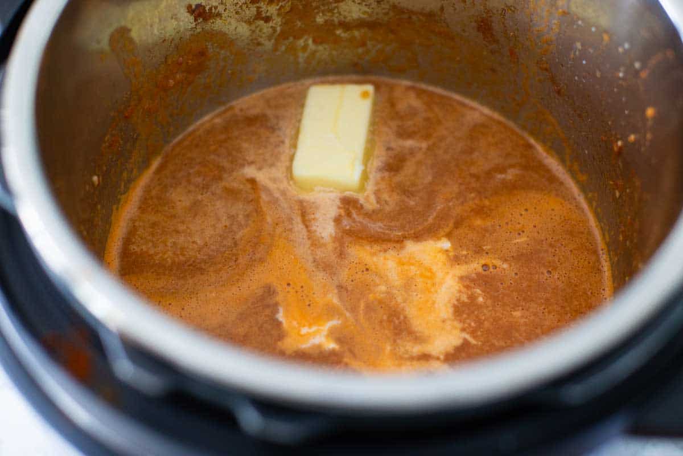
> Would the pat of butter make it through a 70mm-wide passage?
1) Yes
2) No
1)
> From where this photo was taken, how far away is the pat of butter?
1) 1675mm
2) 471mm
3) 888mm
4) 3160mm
2)
